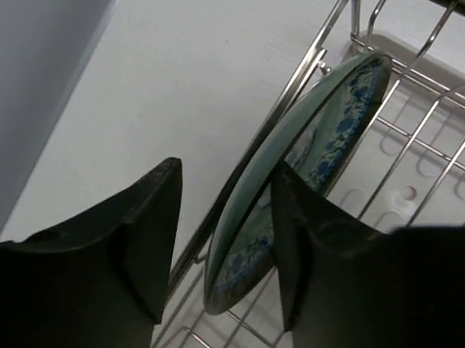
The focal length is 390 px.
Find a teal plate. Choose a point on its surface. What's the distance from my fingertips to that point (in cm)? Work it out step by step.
Where the fingertips would meet: at (224, 167), depth ≈ 14.9 cm
Teal plate: at (318, 133), depth ≈ 22.7 cm
Ahead = object depth - fingertip depth = 22.7 - 14.9 = 7.8 cm
Right of the fingertips ≈ 5.3 cm
Down from the fingertips ≈ -1.2 cm
Total distance = √(ahead² + right² + down²) = √(7.8² + 5.3² + (-1.2)²) = 9.5 cm
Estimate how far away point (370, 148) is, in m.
0.274
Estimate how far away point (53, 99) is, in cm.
36.9
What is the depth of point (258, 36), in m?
0.312
